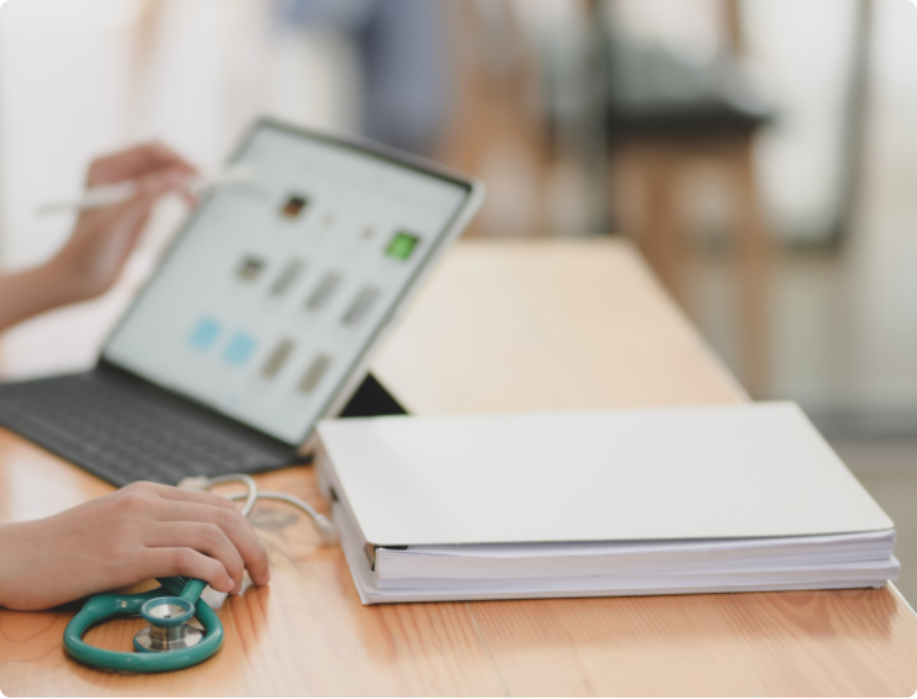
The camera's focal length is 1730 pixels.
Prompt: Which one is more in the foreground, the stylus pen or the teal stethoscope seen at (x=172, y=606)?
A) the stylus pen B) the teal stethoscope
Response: B)

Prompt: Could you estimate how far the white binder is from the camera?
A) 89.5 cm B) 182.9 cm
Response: A)

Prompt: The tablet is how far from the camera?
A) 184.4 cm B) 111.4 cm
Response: B)

